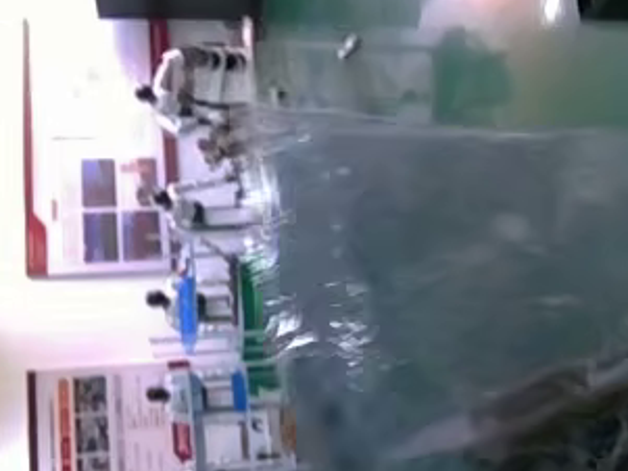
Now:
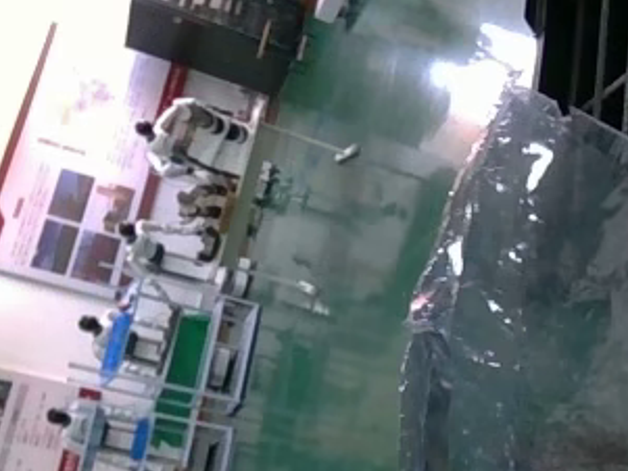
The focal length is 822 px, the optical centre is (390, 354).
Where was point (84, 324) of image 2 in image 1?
[151, 300]
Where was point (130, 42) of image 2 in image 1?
[103, 12]
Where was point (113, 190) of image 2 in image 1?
[136, 165]
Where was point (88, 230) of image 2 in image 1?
[125, 210]
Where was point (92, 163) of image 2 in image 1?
[107, 145]
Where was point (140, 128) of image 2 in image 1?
[140, 94]
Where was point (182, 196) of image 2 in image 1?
[202, 144]
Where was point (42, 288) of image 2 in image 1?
[102, 279]
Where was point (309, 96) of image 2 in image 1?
[293, 6]
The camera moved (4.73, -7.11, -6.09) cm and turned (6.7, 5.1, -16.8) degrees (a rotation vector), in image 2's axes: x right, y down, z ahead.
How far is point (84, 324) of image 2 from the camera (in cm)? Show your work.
In image 1: (151, 300)
Lens distortion: small
With the camera's turn undone = (151, 300) rotated by (-6.7, -5.1, 16.8) degrees = (85, 316)
Parallax in y = 316 − 324 = -8 px, too small to triangulate
Depth by eye ≈ 711.9 cm
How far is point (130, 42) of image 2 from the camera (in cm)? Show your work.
In image 1: (103, 12)
Lens distortion: small
With the camera's turn undone = (103, 12) rotated by (-6.7, -5.1, 16.8) degrees = (132, 34)
Parallax in y = 34 − 42 = -8 px, too small to triangulate
Depth by eye ≈ 818.2 cm
